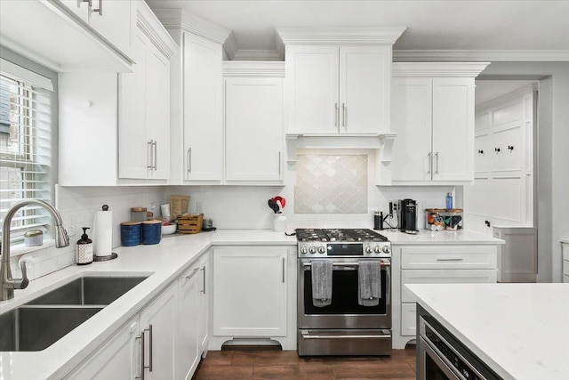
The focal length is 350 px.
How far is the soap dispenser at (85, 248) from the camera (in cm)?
198.2
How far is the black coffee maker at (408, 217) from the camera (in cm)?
333.2
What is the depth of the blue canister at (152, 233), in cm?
262.9
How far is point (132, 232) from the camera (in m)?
2.55
